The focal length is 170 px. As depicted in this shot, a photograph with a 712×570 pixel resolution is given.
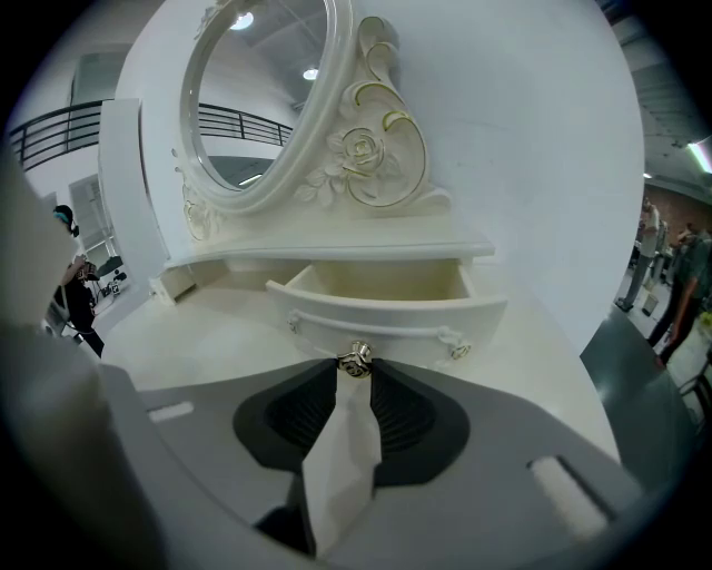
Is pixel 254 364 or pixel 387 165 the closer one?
pixel 254 364

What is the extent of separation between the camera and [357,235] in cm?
18.0

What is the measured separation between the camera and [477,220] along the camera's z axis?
0.761ft

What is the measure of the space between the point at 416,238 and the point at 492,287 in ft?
0.548

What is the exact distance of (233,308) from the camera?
0.263 meters

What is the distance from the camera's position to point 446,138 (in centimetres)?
18.8

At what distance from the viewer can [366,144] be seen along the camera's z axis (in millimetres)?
194

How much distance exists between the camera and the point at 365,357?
0.102 metres

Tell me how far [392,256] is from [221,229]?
1.587 feet

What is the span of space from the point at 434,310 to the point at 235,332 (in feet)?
0.853

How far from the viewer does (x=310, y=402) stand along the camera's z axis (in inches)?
2.88

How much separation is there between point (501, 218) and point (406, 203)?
164mm

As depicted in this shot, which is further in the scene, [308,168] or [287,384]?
[308,168]

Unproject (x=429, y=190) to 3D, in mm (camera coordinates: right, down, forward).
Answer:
(107, -134, 218)

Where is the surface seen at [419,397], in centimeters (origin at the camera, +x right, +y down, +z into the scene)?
(2.7, 4.9, 6.1)

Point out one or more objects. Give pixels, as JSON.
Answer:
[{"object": "mirror", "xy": [253, 100]}, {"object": "drawer", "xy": [384, 298]}]

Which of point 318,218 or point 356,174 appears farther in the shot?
point 318,218

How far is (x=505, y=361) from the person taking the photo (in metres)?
0.123
